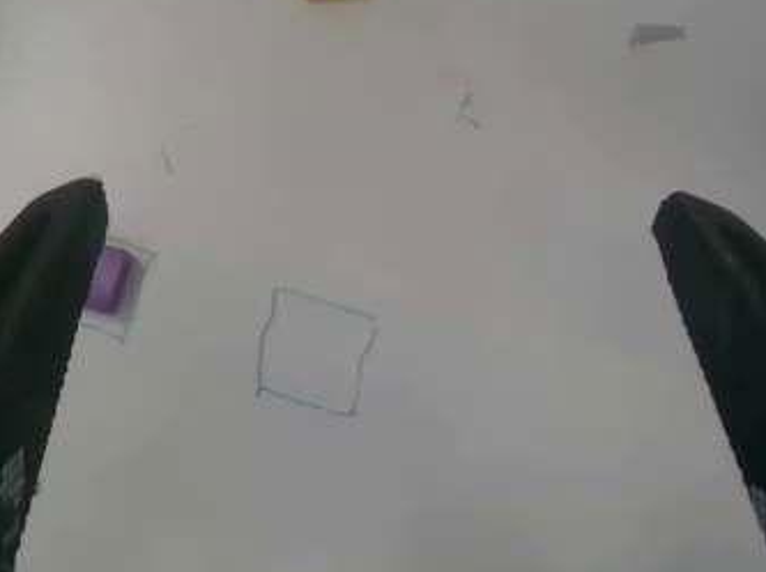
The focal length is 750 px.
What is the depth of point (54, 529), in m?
0.330
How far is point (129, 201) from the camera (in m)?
0.353
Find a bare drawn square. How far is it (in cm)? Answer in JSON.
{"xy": [318, 336], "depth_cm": 34.7}
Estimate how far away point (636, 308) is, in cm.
35.4
